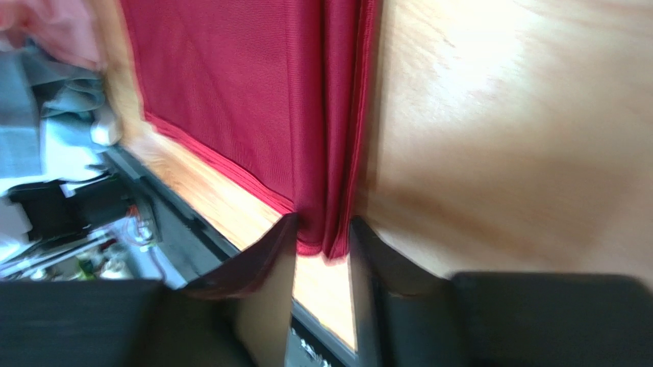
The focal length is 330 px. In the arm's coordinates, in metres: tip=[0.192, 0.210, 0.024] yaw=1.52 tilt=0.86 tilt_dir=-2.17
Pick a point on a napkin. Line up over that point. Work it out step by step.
Napkin: at (230, 99)
Where the gripper would land: (323, 219)
Offset right in the image ≈ -0.087 m
Offset up in the image ≈ 0.039 m
Image right, in the arm's axes = (cos(yaw), sin(yaw)) = (cos(1.52), sin(1.52)) = (0.051, 0.999)
Image up, in the arm's axes = (-sin(yaw), cos(yaw)) = (-0.999, 0.051)
Move = offset right × image right + offset up × image up = -0.087 × (0.051, 0.999) + 0.039 × (-0.999, 0.051) = (-0.043, -0.085) m
Target = tip + move = (0.192, 0.210) + (-0.043, -0.085) = (0.149, 0.125) m
Length of the move = √((-0.043)² + (-0.085)²) = 0.095 m
Lined up before the move (within 0.02 m)? 0.095 ≥ 0.02, so no
